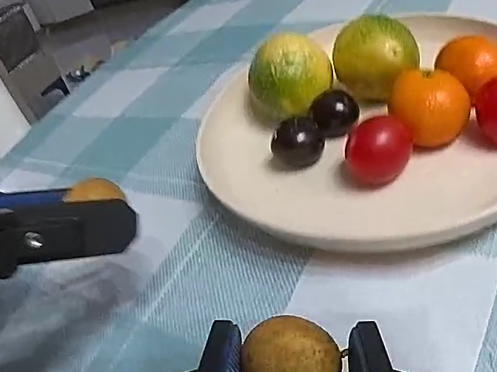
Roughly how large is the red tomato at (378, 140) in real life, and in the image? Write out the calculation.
True span ~ 3.0 cm
Endpoints: (378, 116), (378, 185)
Apparent span = 185 - 116 = 69 px
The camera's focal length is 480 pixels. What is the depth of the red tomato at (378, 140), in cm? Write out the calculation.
Distance = focal length * true span / apparent span = 480 * 3.0 / 69 = 20.9 cm
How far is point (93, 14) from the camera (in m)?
2.58
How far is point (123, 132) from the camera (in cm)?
33.5
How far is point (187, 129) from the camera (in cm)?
30.8
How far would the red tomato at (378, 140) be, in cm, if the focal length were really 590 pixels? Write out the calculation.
Distance = focal length * true span / apparent span = 590 * 3.0 / 69 = 25.7 cm
